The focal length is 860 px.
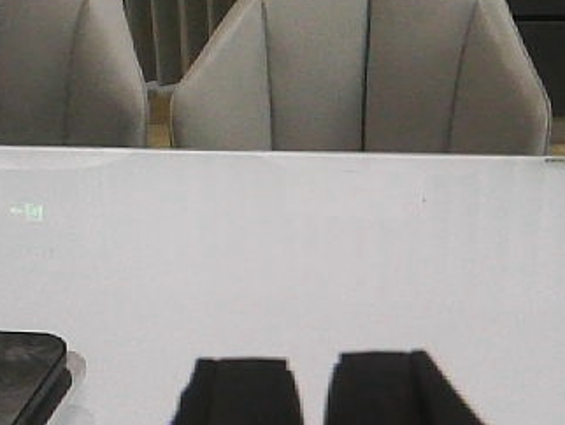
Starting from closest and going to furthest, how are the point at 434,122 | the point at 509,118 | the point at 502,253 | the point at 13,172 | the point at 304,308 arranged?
the point at 304,308
the point at 502,253
the point at 13,172
the point at 509,118
the point at 434,122

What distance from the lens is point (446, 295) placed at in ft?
1.941

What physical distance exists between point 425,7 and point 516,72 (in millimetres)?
170

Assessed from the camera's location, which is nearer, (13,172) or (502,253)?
(502,253)

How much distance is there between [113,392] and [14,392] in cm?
7.6

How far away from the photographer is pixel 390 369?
123 mm

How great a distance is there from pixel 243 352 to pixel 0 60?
846 mm

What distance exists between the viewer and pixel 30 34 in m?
1.205

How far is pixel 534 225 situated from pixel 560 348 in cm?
19.1

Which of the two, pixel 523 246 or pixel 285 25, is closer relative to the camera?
pixel 523 246

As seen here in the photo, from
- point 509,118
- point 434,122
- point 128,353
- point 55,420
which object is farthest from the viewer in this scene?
point 434,122

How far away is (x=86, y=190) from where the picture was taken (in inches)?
31.71

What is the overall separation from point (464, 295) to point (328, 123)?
2.028 ft

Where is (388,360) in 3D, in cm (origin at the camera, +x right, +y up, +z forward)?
(1.6, -2.2, 13.0)

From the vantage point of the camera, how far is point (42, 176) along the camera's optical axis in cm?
84.5

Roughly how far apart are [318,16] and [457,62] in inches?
7.89

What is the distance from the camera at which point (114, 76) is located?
111.9 centimetres

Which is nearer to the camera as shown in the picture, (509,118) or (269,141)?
(509,118)

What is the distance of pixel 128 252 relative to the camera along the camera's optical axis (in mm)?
672

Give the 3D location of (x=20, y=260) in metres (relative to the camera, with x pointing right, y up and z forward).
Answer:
(-0.199, -0.036, 0.663)

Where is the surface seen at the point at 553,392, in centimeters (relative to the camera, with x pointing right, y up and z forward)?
(15.1, -10.0, 48.4)

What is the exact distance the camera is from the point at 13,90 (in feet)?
4.005

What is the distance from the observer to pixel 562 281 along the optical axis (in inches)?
24.02
